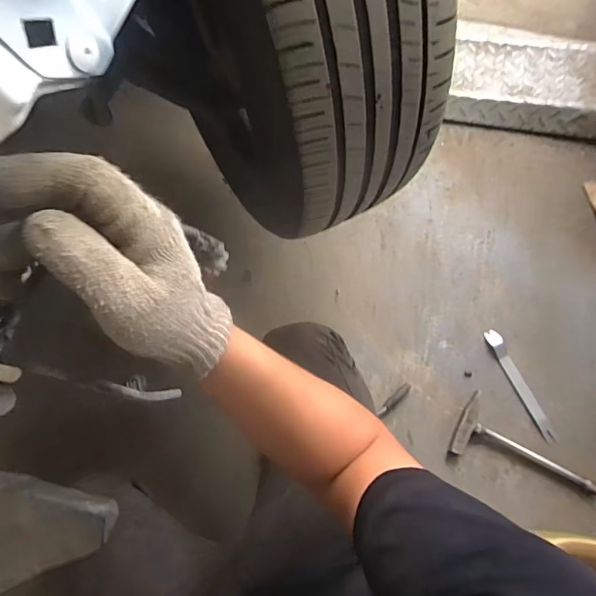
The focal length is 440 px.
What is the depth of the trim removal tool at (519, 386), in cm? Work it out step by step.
Opposite edges: (488, 330), (552, 442)
True size across the line of sight ≈ 25.2 cm
Apparent size = √((552 - 488)² + (442 - 330)²) = 129 px
Depth = focal length × true size / apparent size = 440 × 25.2 / 129 = 86.0 cm
